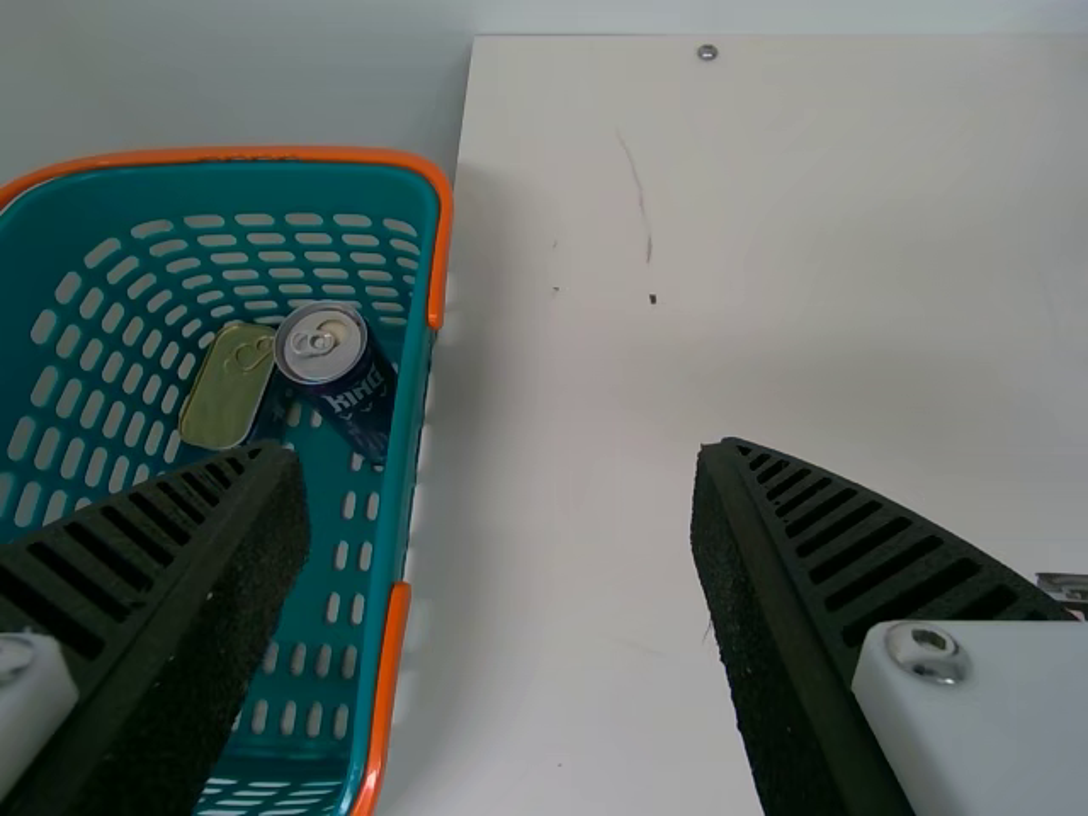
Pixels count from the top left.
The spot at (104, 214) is 20mm above the table.
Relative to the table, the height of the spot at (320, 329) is 15mm.
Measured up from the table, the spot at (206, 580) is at 264mm.
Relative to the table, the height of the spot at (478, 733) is 0mm.
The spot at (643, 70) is 0mm above the table.
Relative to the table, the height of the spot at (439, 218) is 61mm.
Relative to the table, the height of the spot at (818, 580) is 258mm.
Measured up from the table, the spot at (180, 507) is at 254mm.
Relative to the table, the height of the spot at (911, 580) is 263mm.
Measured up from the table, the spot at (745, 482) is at 245mm.
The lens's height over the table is 346mm.
